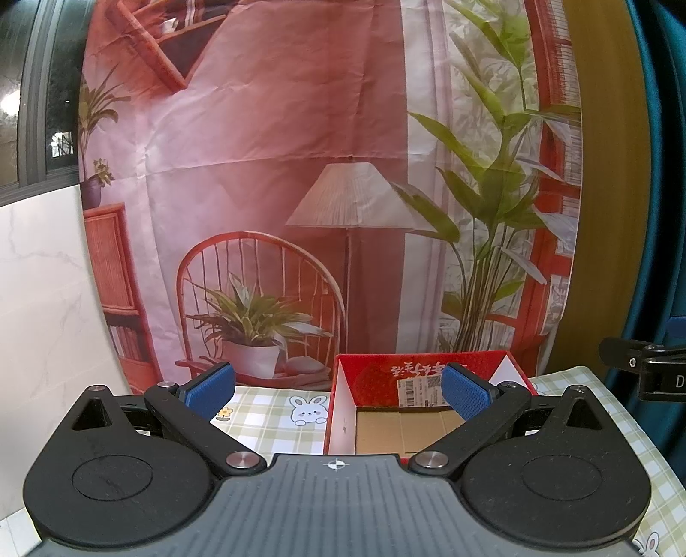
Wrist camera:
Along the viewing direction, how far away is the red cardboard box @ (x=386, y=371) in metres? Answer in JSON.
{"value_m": 0.524}
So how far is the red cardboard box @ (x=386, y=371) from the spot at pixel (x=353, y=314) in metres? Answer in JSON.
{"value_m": 0.164}
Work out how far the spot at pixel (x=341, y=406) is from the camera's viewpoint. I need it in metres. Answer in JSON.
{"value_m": 0.449}
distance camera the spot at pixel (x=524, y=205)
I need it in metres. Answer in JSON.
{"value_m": 0.541}
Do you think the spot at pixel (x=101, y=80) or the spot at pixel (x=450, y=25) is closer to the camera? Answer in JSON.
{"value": "spot at pixel (x=450, y=25)"}
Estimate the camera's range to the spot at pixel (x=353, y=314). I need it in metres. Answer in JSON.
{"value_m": 0.655}
